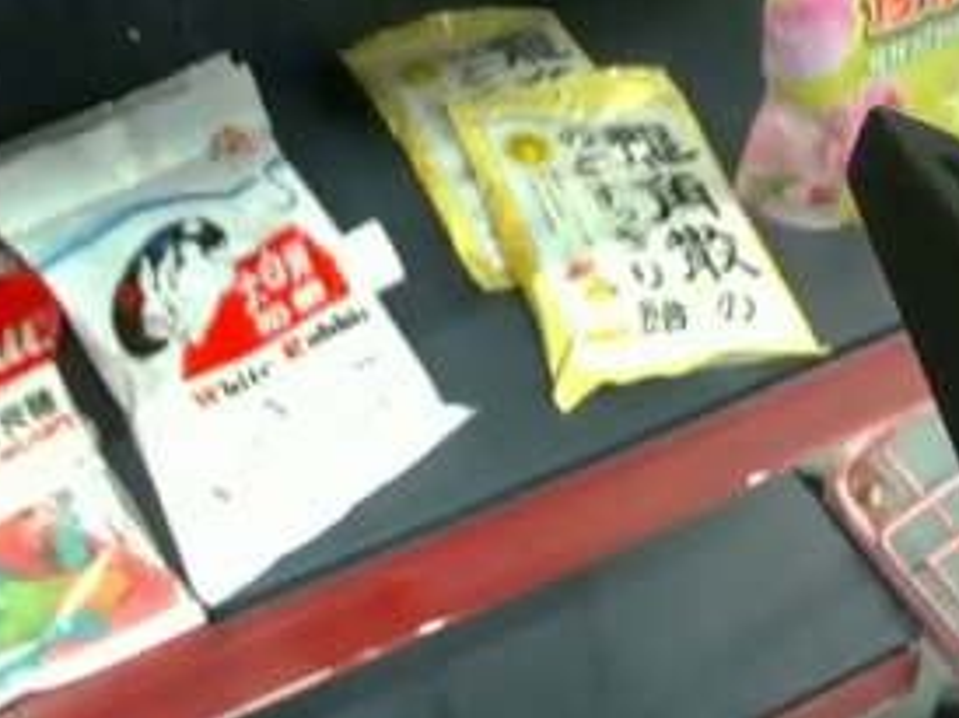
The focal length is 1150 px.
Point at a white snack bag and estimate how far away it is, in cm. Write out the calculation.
Pixel: (162, 215)
Opposite edges: (92, 128), (338, 515)
Size in the image = sqrt((338 - 92)**2 + (515 - 128)**2) = 459 px
Physical size ~ 21.3 cm
Distance = focal length * physical size / size in the image = 1150 * 21.3 / 459 = 53.4 cm
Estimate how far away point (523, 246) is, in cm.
55.7
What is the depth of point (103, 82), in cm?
62.2
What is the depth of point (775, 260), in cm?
58.2
